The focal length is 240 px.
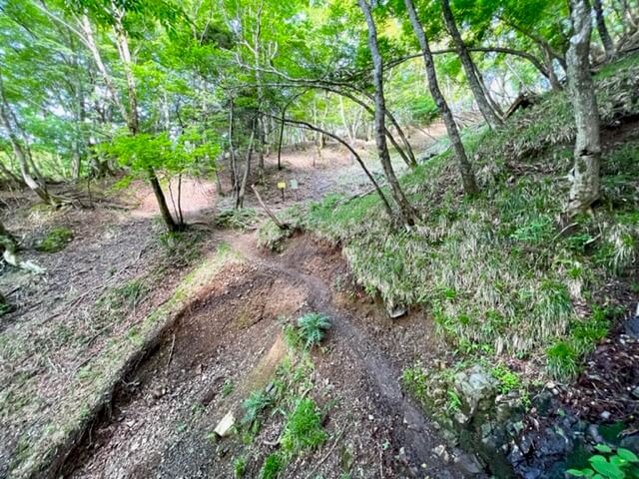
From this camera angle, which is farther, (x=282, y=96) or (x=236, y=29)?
(x=236, y=29)

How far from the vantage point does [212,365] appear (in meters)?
5.11

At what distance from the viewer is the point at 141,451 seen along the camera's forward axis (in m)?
3.99

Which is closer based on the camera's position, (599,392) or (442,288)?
(599,392)

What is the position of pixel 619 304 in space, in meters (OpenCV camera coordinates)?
(3.05, 0.67, 2.49)

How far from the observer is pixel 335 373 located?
3.78 meters

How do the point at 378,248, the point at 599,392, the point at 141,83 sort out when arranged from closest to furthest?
the point at 599,392 < the point at 378,248 < the point at 141,83

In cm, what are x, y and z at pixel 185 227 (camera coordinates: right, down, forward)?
(-474, -44, 864)

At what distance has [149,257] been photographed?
762cm

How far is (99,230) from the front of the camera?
9.33m

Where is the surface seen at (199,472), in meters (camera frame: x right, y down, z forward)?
(-1.76, 3.42, 3.59)

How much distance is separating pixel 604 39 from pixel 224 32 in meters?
13.7

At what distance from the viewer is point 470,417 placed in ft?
8.43

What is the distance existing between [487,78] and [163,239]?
982 inches

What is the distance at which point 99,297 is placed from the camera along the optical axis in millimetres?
6324

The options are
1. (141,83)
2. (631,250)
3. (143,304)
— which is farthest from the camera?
(141,83)

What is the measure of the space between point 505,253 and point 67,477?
738cm

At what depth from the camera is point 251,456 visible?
3.42 metres

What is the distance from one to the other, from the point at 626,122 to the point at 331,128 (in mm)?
23445

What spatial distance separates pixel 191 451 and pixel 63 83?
16479mm

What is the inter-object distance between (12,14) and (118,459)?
14.6m

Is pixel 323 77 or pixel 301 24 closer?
pixel 323 77

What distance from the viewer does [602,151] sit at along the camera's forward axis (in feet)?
12.0
